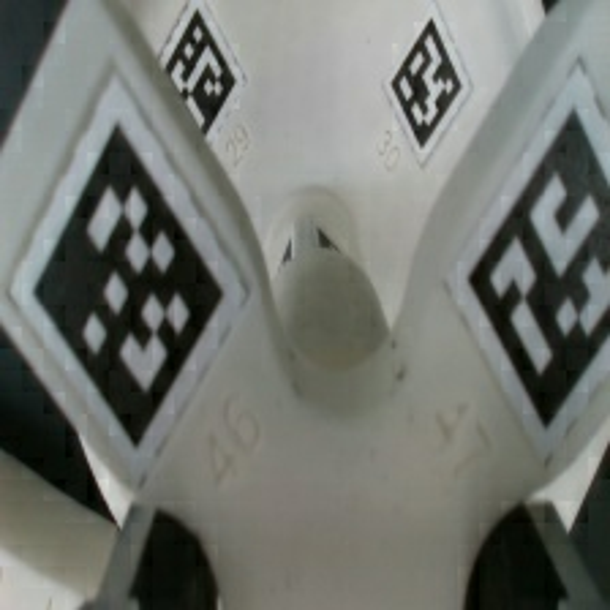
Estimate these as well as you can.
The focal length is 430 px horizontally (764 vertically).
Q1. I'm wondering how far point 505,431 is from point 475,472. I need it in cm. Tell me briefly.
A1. approx 0.6 cm

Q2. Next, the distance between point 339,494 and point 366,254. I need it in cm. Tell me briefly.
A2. roughly 11.5 cm

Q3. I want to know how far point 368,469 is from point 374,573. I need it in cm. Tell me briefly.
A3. Looks like 1.3 cm.

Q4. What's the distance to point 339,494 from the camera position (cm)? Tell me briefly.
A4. It's 7.2 cm away.

